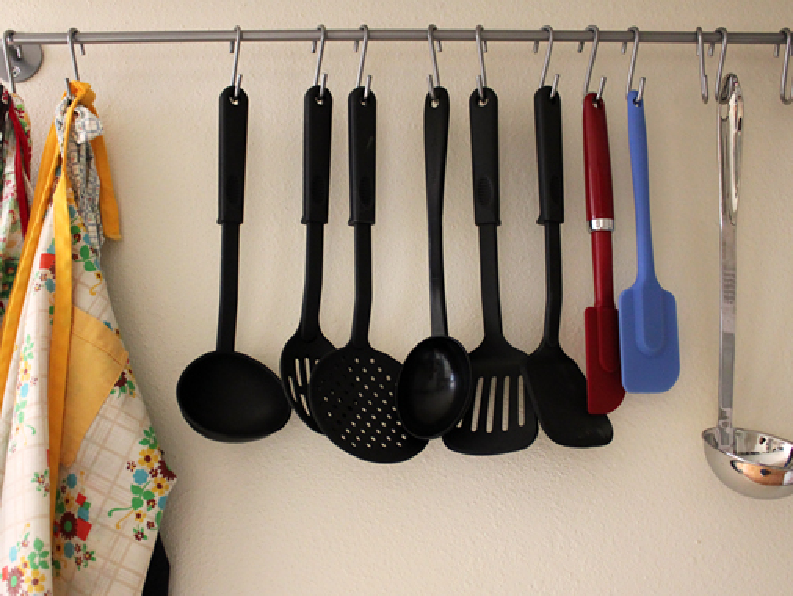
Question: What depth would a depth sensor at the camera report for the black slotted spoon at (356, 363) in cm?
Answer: about 64.5 cm

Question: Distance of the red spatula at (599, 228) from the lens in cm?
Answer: about 64.0 cm

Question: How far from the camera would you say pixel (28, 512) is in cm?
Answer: about 57.0 cm

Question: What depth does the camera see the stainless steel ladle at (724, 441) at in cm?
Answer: about 66.3 cm

